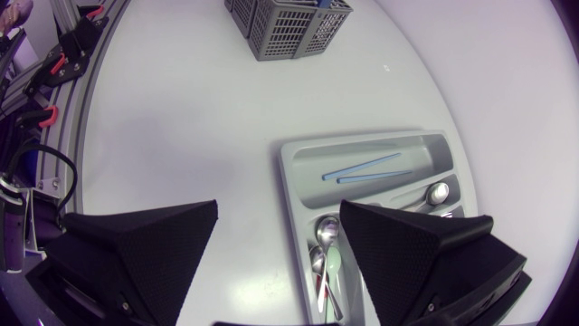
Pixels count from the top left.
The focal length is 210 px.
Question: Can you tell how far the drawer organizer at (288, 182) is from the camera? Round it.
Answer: About 0.23 m

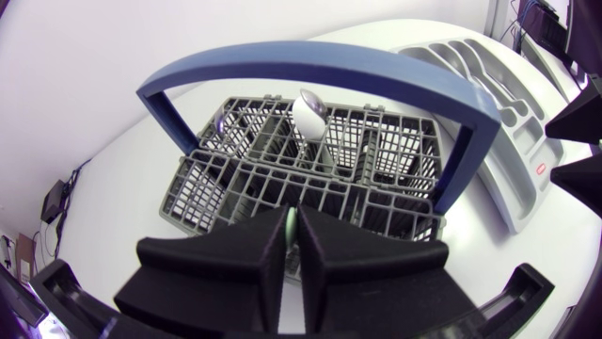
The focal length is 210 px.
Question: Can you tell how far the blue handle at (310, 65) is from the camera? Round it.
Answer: About 0.06 m

